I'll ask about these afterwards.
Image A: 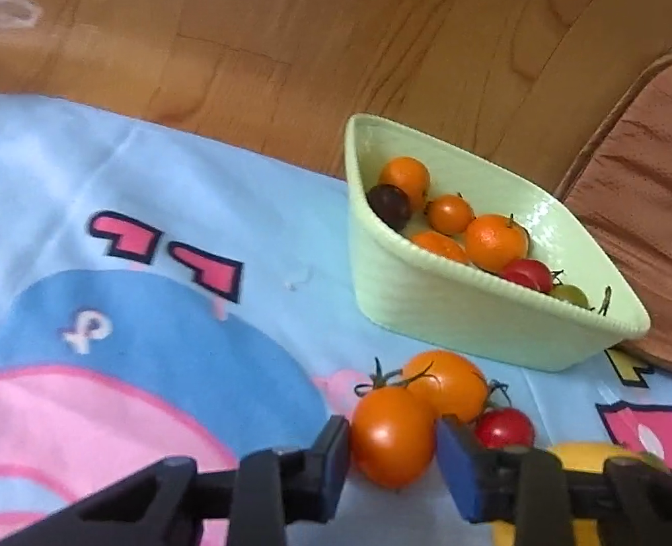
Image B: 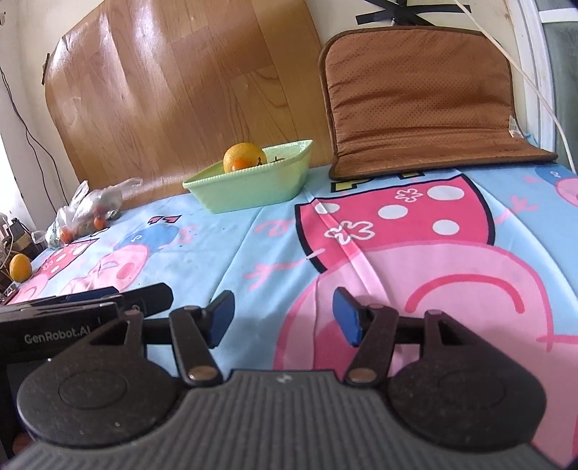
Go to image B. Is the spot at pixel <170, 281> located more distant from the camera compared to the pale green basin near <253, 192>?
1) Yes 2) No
2
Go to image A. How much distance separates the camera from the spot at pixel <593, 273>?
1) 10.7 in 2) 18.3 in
1
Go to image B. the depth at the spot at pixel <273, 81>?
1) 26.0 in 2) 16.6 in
2
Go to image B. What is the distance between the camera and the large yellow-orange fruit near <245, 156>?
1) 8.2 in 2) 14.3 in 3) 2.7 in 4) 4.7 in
2
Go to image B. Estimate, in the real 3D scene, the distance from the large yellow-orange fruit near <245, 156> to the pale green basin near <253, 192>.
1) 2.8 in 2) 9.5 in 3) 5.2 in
1
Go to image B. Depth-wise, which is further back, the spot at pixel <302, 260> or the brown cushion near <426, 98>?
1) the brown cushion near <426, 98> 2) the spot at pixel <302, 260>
1
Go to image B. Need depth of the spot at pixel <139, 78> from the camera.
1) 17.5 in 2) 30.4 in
1
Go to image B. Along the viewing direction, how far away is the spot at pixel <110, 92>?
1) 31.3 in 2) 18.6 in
2
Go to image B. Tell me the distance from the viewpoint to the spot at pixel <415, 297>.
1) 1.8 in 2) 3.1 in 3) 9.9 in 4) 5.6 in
4
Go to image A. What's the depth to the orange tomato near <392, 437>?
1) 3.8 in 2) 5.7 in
2
